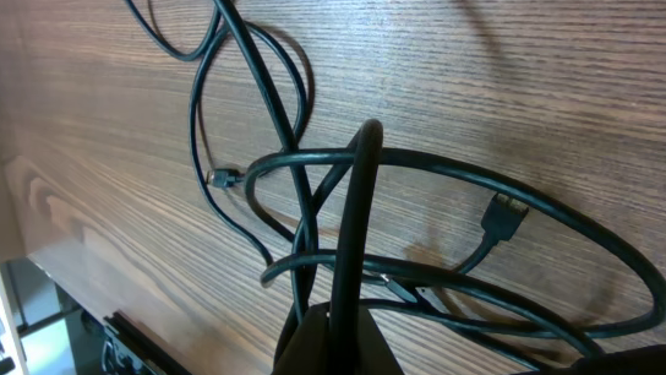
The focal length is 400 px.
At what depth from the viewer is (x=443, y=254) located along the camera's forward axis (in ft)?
0.733

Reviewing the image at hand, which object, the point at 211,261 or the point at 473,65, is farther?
the point at 211,261

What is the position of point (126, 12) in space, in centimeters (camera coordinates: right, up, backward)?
(-18.7, 15.8, -35.7)

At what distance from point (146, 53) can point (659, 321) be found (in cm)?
40.0

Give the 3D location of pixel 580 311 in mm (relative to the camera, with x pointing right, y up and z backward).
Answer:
(118, -59, -186)

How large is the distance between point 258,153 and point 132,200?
23.0cm

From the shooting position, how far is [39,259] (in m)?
0.765

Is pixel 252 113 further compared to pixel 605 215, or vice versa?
pixel 252 113

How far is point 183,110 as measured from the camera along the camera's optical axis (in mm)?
342

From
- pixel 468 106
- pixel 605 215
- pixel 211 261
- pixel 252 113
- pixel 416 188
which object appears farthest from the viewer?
pixel 211 261

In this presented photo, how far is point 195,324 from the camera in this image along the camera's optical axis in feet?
1.427

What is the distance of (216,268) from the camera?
1.239 feet

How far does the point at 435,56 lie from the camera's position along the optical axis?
0.644ft

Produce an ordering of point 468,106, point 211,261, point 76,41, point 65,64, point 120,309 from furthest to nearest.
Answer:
1. point 120,309
2. point 65,64
3. point 76,41
4. point 211,261
5. point 468,106

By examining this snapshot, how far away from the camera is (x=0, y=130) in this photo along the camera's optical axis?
0.700m

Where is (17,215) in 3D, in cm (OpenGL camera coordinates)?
(-61.7, -5.4, -78.2)

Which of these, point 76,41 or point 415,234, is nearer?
point 415,234

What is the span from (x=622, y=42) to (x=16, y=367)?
246.8 cm

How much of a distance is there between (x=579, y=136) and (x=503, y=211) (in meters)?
0.046

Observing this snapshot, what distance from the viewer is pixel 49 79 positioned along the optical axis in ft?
1.655

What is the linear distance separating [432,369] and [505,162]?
0.142 metres

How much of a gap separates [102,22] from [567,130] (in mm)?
417

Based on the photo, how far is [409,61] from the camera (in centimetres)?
20.6
